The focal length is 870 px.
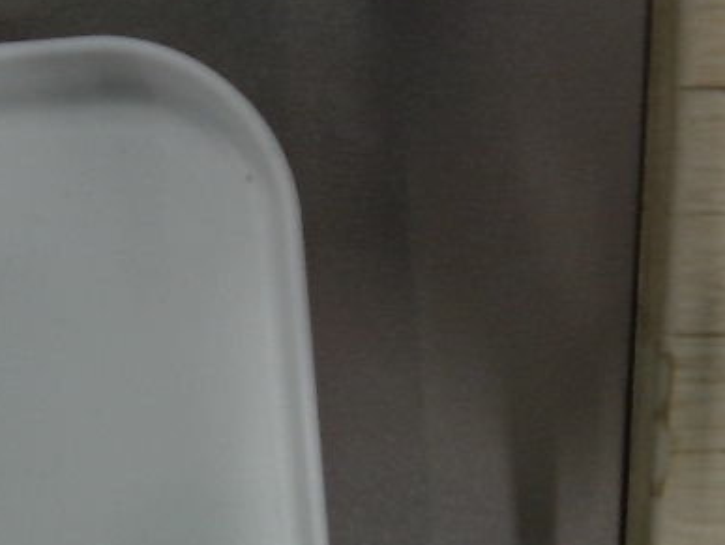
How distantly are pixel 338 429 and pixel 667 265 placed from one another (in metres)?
0.072

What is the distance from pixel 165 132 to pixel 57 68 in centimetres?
2.4

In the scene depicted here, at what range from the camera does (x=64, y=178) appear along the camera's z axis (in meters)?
0.169

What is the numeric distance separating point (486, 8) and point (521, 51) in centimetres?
1.1

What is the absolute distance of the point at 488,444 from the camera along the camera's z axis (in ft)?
0.594

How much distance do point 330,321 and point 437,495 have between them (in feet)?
0.143

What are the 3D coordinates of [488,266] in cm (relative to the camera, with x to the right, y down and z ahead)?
(2.5, -0.1, 17.7)

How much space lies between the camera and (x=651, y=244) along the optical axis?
0.559 ft

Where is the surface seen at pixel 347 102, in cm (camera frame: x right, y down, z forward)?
(-0.3, -3.3, 17.2)

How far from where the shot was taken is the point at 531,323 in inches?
7.04

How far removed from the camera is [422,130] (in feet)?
0.570

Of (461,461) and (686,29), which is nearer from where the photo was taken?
(686,29)

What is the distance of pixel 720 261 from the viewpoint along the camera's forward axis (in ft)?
0.536

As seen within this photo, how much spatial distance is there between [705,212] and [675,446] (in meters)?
0.044

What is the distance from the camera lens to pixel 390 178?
17.4cm

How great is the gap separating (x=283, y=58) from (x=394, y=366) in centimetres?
6.5

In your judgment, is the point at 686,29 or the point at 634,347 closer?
the point at 686,29

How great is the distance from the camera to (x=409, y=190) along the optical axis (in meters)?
0.175

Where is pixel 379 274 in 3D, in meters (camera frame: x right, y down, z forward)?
(0.003, 0.000, 0.176)

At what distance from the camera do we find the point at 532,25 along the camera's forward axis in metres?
0.173
